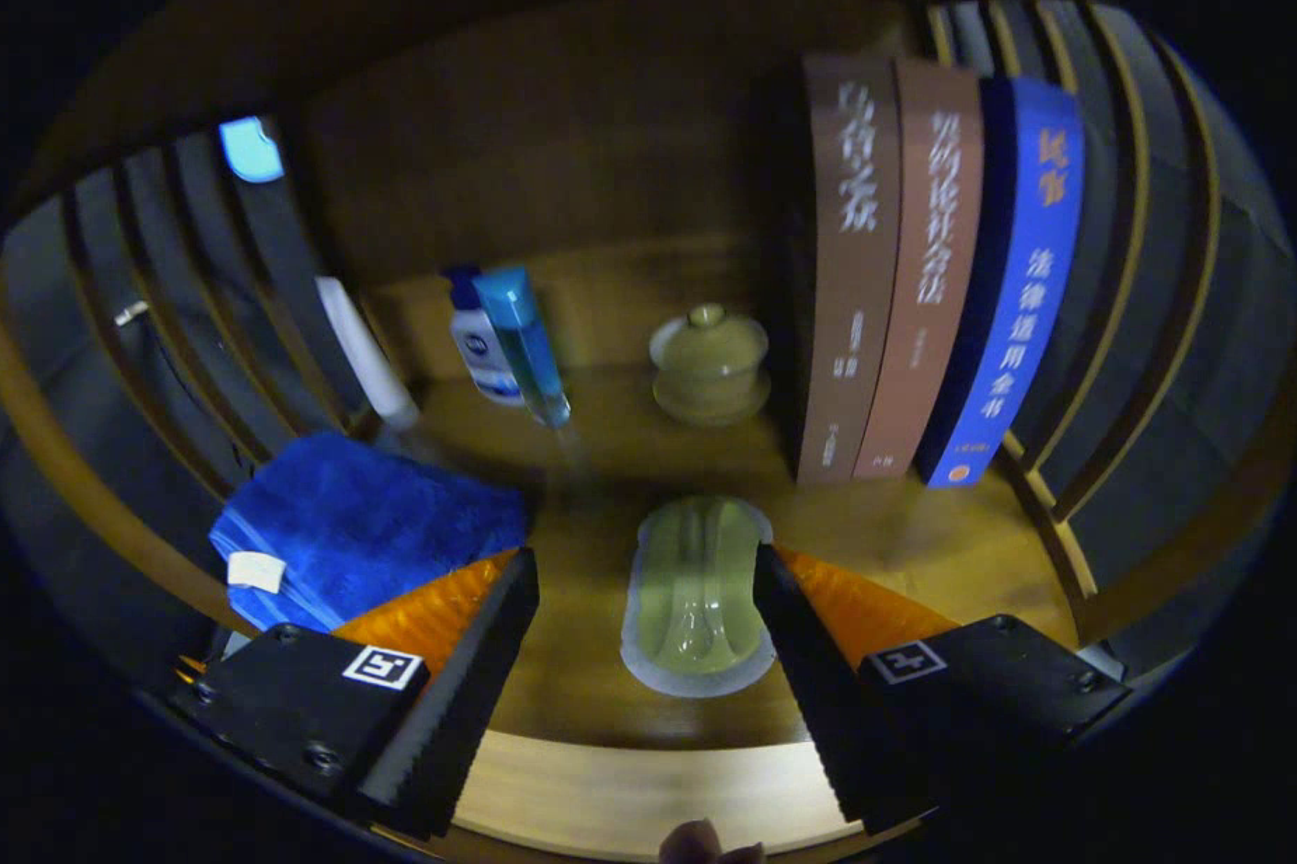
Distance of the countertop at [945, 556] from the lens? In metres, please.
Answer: 0.203m
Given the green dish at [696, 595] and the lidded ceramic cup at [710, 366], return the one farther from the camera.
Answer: The lidded ceramic cup
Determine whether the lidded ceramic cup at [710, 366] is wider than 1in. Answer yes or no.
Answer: Yes
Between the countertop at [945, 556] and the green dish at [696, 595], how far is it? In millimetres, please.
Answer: 155mm
